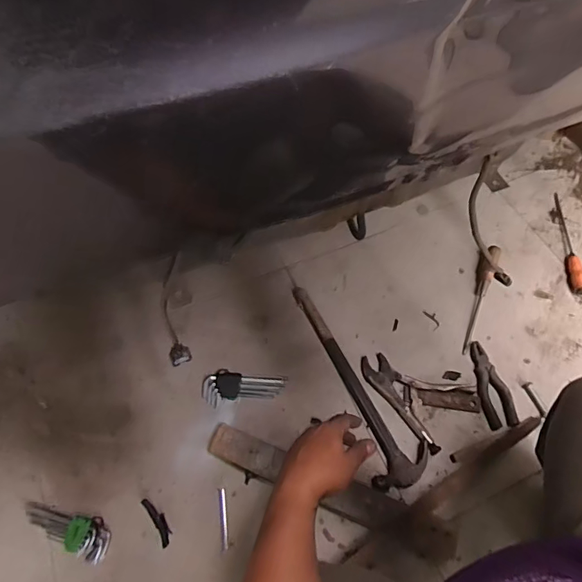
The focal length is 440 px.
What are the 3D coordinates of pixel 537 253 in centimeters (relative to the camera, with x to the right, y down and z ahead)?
(57.6, -8.7, 100.9)

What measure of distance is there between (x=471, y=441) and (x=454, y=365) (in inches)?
5.81

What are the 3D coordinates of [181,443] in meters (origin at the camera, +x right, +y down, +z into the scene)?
(-0.208, 0.288, 0.834)

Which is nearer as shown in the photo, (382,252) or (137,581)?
(137,581)

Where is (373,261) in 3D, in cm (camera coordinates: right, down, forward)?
(19.5, -6.9, 101.7)

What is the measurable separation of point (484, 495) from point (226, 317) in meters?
0.590

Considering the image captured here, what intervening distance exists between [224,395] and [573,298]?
0.777 metres

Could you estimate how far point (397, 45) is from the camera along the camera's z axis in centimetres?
27.2

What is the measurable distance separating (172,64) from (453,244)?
0.937 m

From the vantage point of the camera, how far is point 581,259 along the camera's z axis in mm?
992

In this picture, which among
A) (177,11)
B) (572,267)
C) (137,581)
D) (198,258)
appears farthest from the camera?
(572,267)

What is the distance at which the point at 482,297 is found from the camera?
0.949 m

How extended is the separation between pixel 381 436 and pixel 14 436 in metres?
0.687

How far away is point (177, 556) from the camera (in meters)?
0.746

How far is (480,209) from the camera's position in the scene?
107.1cm

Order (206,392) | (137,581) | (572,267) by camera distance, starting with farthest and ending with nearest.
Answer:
(572,267) → (206,392) → (137,581)

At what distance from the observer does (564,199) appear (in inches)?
42.51

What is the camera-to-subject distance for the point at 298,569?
0.423m

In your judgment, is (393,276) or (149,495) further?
(393,276)

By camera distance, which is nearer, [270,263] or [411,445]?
[411,445]

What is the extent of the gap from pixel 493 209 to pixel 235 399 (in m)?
0.769

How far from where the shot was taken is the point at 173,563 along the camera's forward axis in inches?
29.17

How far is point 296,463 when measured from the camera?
49.6 centimetres
